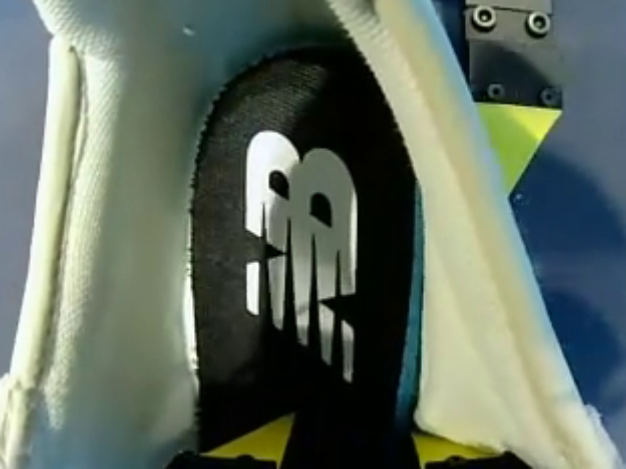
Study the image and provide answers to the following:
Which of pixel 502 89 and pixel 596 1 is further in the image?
pixel 596 1

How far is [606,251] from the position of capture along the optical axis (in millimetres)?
117

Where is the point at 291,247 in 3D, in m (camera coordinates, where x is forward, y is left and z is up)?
(0.108, 0.005, -0.003)

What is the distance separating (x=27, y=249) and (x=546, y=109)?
0.665 feet

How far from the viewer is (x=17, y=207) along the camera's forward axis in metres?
0.167

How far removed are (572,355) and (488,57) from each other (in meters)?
0.102

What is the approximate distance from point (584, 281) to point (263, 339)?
0.104m

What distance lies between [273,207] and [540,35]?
0.250 ft

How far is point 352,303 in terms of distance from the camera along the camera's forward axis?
4.04 inches

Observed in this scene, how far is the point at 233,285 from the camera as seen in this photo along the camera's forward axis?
0.113m

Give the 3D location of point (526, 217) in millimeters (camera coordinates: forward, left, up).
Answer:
(124, -68, 6)

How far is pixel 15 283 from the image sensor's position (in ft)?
0.540

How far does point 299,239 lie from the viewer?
0.352 ft

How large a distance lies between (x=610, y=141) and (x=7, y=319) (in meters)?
0.268

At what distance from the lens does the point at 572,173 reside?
0.121 m

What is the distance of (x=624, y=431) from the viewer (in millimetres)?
110

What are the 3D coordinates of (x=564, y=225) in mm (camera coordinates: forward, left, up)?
(121, -82, 4)

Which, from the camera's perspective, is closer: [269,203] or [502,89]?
[502,89]

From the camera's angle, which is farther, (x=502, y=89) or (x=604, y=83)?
(x=604, y=83)

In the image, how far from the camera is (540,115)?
0.072m

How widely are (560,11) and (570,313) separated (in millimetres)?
113
